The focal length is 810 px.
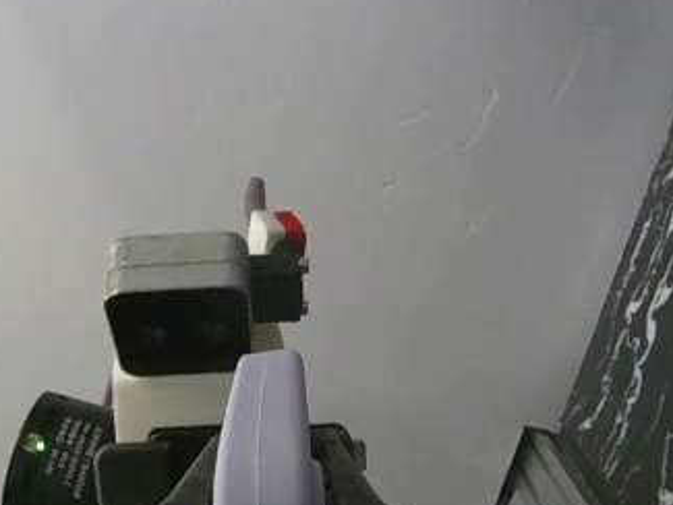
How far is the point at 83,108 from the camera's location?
0.747 metres

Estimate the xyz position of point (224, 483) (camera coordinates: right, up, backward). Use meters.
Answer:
(-0.014, -0.030, -0.101)

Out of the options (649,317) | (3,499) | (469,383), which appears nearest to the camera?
(3,499)

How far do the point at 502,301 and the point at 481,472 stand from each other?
6.91 inches

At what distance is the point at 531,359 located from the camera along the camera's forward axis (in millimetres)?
781

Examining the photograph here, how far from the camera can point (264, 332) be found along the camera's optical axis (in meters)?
0.251

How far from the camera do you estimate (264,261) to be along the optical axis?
238mm

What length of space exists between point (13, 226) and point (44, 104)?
0.118 m

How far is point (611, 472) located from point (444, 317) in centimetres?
22.6

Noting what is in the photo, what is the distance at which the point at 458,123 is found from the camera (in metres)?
0.749

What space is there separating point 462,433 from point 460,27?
376 mm

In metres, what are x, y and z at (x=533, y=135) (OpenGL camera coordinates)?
(0.174, 0.102, -0.750)

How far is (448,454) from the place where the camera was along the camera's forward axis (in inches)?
31.40

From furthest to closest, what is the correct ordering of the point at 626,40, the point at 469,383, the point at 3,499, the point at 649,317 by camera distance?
the point at 469,383
the point at 626,40
the point at 649,317
the point at 3,499

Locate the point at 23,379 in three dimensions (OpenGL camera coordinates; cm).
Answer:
(-31.2, -12.6, -78.4)

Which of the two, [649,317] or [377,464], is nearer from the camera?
[649,317]

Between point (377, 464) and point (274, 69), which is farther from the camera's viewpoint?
point (377, 464)

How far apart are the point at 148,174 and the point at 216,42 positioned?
0.437 feet

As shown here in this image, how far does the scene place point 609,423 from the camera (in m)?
0.630

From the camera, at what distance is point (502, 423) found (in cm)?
79.2

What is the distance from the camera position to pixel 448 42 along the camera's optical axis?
739 mm

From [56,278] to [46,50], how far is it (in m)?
0.208
